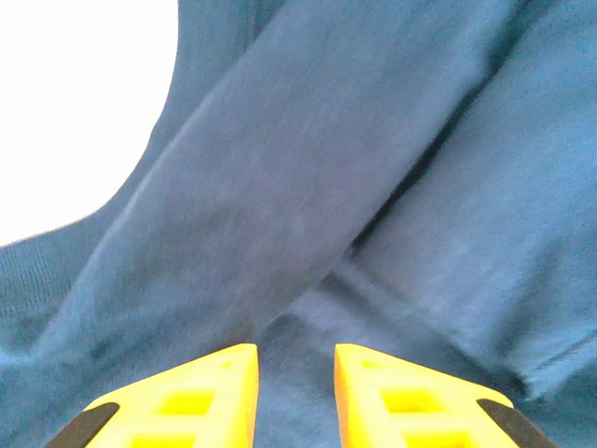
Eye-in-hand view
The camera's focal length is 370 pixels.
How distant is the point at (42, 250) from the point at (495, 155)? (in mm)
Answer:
The point at (495, 155) and the point at (42, 250) sit about 149mm from each other.
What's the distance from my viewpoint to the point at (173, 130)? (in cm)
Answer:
From where the picture was taken, the point at (173, 130) is about 11.4cm away.
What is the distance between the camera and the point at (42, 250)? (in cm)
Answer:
Relative to the camera, the point at (42, 250) sits at a depth of 11.8cm.
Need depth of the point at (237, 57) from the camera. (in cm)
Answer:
The z-distance from the camera to the point at (237, 57) is 11.1cm.
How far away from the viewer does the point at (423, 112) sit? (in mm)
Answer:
Along the camera's viewing axis, the point at (423, 112) is 111mm out.
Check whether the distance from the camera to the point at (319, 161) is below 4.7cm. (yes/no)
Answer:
No.
